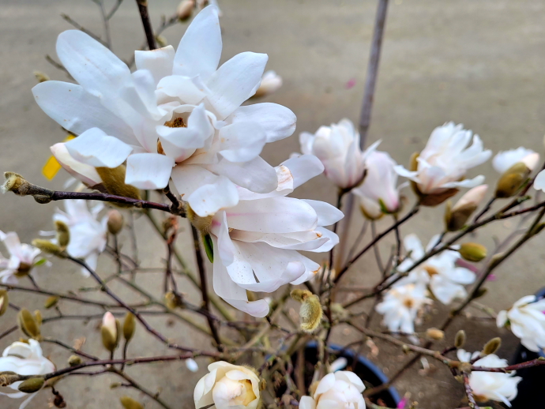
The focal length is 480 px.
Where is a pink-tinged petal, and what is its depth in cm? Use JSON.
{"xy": [79, 110], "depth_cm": 17.8}
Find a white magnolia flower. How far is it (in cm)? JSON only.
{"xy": [168, 117], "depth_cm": 17.9}
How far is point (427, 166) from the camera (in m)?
0.283
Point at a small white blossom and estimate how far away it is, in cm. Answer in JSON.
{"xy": [338, 152], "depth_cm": 29.7}
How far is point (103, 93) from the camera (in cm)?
17.4
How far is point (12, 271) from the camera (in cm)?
32.7
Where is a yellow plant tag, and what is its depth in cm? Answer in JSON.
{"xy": [54, 163], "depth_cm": 28.7}
